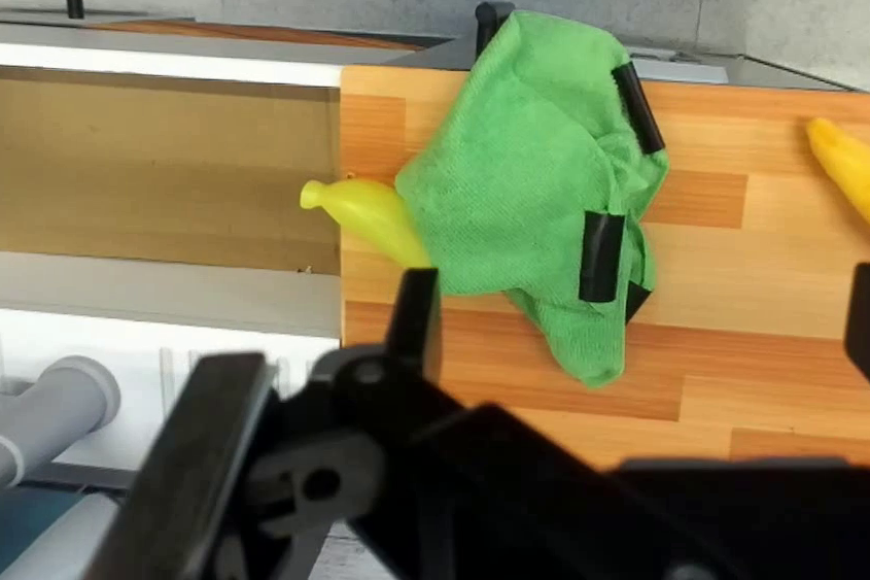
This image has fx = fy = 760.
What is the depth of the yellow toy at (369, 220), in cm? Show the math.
Physical size ≈ 3.4 cm
Opposite edges: (358, 240), (390, 187)
Size in the image = √((390 - 358)² + (240 - 187)²) = 62 px
Depth = focal length × physical size / size in the image = 760 × 3.4 / 62 = 41.7 cm
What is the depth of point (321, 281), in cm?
54.2
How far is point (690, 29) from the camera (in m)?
0.911
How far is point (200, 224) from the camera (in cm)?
55.2
